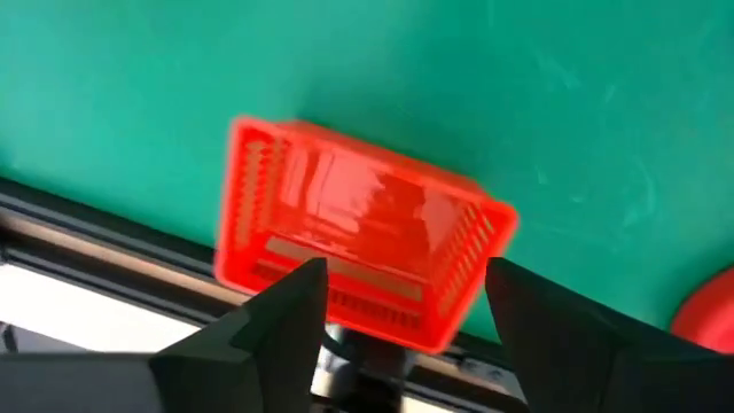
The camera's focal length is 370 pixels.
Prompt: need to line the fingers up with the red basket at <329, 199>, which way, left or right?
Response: Left.

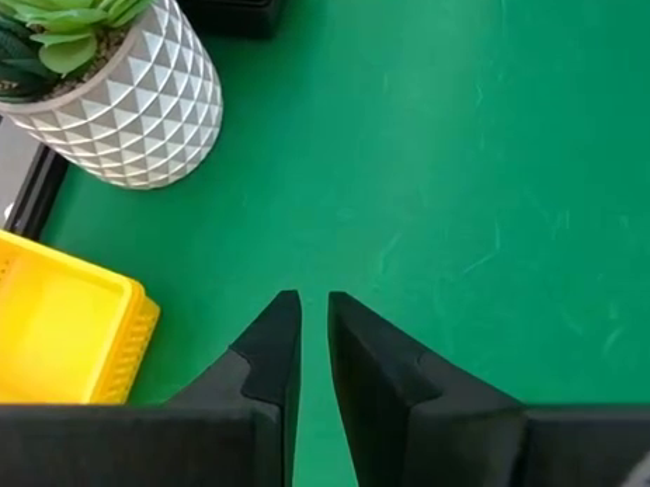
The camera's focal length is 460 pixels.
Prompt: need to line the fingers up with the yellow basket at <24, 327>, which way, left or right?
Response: Left.

